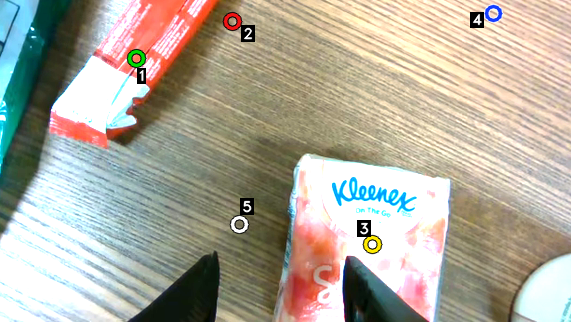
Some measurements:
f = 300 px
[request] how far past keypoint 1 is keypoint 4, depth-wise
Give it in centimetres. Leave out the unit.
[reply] 2.7
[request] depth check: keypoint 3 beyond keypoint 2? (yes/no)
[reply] no
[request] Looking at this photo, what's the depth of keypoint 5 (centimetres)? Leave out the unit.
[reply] 12.7
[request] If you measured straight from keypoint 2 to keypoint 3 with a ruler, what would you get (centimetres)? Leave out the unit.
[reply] 10.7
